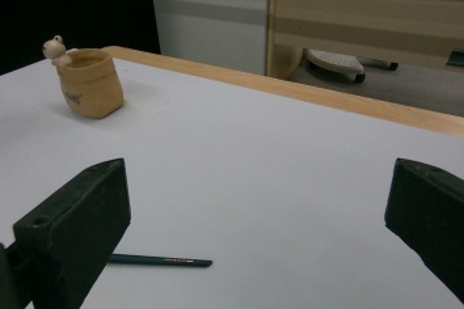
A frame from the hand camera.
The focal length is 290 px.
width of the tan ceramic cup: 7.4 cm
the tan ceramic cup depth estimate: 37.1 cm
